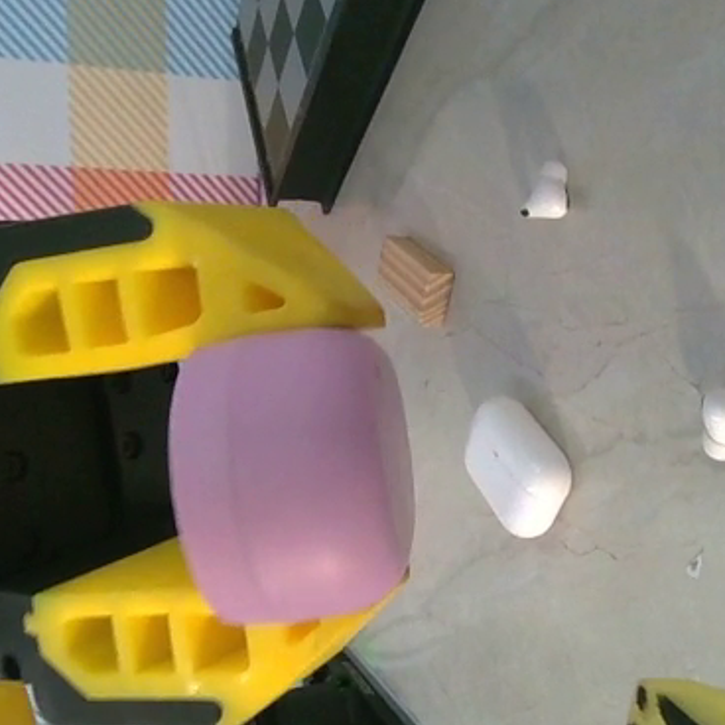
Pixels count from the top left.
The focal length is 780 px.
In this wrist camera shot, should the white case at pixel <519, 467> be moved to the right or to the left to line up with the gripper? left
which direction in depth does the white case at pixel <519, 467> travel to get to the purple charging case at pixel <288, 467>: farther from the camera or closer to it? closer
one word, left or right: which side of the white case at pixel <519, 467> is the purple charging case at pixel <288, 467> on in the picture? left
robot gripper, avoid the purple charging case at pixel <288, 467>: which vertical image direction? down
